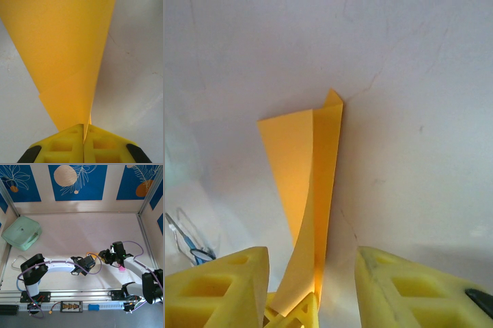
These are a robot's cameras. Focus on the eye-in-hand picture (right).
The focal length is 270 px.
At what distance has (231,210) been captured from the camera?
0.305 metres

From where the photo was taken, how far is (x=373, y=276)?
0.236 ft

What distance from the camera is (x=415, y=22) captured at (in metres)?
0.098

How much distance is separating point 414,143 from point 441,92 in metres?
0.023

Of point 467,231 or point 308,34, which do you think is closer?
point 467,231

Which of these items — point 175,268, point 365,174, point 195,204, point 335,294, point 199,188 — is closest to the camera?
point 365,174

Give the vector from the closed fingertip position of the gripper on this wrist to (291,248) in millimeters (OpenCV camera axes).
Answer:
(-27, 40, 138)

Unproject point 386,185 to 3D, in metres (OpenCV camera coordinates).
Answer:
(0.028, 0.011, 0.134)

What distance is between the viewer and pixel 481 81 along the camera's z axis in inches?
3.59

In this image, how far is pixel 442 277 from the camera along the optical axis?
7.1 cm

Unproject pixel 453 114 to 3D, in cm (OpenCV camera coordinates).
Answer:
(4.5, -1.8, 10.1)

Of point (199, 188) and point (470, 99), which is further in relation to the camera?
point (199, 188)

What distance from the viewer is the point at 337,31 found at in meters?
0.121

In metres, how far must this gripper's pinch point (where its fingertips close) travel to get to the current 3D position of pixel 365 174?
0.060

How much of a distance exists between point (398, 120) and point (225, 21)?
142mm

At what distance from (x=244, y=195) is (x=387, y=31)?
0.206 meters

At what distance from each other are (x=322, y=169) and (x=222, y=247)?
0.310m

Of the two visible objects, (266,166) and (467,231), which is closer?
(467,231)

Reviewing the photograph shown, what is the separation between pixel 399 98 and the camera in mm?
113

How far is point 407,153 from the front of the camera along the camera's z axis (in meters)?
0.120

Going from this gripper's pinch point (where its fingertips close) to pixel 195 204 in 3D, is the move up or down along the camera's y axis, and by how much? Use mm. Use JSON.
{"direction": "down", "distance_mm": 32}

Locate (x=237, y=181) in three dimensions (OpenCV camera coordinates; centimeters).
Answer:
(-9.1, 1.8, 26.2)

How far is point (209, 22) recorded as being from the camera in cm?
19.4

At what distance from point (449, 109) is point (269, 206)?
17.0 cm

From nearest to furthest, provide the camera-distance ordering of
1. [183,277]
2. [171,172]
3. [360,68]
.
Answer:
1. [183,277]
2. [360,68]
3. [171,172]

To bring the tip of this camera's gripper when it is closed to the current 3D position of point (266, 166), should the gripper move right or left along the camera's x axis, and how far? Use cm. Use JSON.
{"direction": "left", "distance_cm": 4.4}
